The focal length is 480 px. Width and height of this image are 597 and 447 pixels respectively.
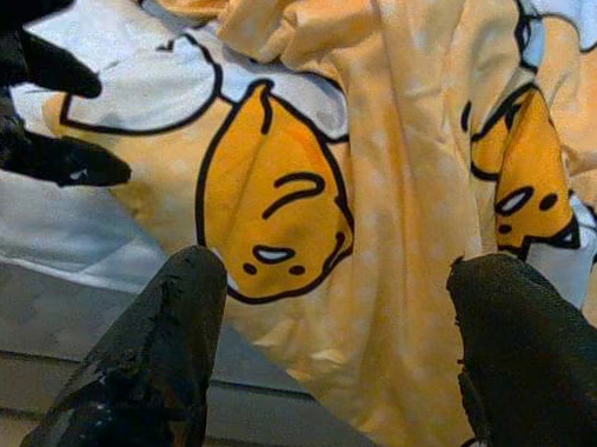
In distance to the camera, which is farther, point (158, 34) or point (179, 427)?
point (158, 34)

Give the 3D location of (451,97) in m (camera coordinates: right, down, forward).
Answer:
(0.090, -0.075, 0.277)

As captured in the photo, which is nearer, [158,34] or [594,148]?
[594,148]

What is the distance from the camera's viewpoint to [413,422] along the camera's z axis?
1.277 ft

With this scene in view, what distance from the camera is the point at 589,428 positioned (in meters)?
0.058

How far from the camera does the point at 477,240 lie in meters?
0.292

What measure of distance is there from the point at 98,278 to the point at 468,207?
289 millimetres

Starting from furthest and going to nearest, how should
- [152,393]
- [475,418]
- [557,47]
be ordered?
1. [557,47]
2. [475,418]
3. [152,393]

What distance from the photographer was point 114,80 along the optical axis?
1.134 ft

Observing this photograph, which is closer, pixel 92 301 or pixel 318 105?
pixel 318 105

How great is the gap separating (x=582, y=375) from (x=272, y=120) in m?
0.295

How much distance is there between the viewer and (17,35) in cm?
21.6

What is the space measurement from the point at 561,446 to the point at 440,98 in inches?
9.56

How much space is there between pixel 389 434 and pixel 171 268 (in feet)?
1.264

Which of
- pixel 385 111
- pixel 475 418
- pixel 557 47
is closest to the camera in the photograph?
pixel 475 418

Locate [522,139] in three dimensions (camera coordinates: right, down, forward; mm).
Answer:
(142, -53, 297)

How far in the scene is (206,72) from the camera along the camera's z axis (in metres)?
0.351

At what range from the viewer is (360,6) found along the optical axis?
0.312 metres

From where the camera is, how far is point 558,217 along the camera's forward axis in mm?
284

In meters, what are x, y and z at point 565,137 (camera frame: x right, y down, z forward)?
(0.185, -0.060, 0.325)

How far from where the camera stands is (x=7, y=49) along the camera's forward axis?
0.210 m

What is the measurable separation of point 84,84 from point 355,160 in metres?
0.183

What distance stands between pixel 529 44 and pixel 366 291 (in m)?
0.192
